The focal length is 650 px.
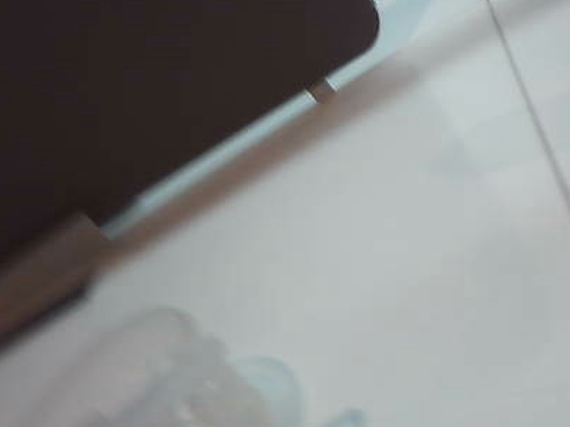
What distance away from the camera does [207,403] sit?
34.4 cm

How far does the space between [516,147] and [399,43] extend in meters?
0.35

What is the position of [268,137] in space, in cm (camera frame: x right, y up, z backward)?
(-1.9, 8.9, -76.4)

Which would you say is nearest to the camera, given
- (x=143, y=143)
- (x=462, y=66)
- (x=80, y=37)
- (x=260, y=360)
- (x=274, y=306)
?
(x=260, y=360)

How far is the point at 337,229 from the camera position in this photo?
48.4 centimetres

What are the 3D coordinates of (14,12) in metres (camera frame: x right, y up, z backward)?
(-0.273, 0.205, -0.700)

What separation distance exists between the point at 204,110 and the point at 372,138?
23.8 cm

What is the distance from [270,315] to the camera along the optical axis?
45.7 cm

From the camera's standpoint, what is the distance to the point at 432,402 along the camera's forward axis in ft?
0.98

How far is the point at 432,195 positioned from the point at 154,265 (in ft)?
1.14

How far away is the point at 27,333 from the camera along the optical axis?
798mm

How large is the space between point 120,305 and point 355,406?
15.05 inches

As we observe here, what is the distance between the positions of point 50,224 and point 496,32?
0.58m

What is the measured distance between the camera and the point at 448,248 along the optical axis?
0.38 meters

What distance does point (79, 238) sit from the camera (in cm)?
80.9

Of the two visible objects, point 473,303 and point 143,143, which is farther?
point 143,143

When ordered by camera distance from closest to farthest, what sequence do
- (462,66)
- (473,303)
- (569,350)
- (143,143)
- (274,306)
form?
(569,350) < (473,303) < (274,306) < (462,66) < (143,143)

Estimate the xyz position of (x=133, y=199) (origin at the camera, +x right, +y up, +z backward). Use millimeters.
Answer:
(-182, 16, -814)

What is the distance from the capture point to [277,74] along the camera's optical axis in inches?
27.26

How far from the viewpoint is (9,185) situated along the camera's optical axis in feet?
2.70

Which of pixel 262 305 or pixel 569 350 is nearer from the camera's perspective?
pixel 569 350

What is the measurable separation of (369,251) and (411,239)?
1.33 inches

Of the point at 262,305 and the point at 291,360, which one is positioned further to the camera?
the point at 262,305
